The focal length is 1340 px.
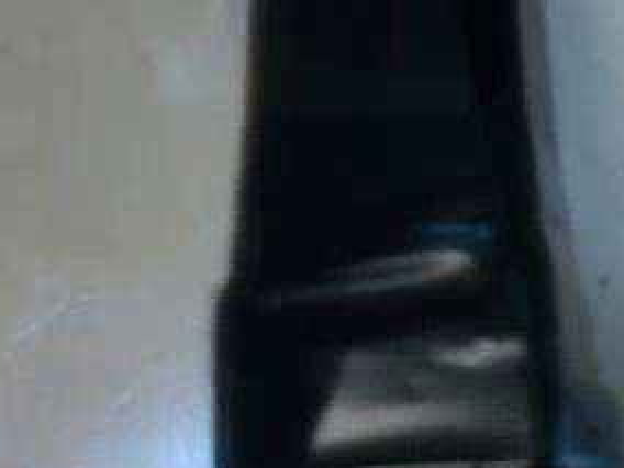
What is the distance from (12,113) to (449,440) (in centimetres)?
5.9

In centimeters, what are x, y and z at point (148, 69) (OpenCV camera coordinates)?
(-1.6, -1.6, 13.0)

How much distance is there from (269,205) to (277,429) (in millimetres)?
17

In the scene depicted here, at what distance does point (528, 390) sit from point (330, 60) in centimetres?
2.9

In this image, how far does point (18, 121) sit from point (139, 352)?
2.5cm

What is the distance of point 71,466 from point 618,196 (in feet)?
0.187

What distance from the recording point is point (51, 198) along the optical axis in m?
0.128

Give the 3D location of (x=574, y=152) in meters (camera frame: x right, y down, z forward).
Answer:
(0.025, -0.008, 0.129)

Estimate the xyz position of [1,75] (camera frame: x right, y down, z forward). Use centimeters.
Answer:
(-3.0, -1.5, 13.0)

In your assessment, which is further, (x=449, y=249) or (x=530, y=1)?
(x=530, y=1)

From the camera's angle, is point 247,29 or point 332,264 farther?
point 247,29

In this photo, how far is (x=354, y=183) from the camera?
0.100 meters

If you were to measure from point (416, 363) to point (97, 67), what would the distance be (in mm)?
52

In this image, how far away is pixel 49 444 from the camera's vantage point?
0.124 m

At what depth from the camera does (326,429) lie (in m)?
0.094

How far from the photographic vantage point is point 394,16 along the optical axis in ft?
0.344

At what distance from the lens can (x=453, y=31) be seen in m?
0.106

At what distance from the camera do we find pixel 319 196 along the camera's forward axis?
3.91 inches

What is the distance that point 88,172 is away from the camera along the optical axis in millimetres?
128

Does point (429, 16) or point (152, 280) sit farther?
point (152, 280)

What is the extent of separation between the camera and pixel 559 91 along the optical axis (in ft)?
0.426
